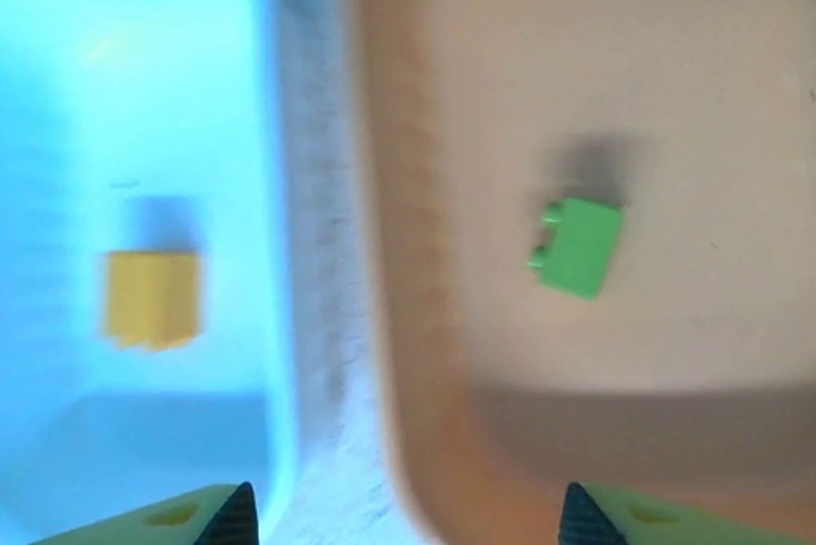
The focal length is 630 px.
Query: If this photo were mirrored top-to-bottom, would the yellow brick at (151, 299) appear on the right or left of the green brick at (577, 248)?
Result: Left
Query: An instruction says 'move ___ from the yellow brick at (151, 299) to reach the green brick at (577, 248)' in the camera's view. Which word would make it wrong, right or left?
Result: Left
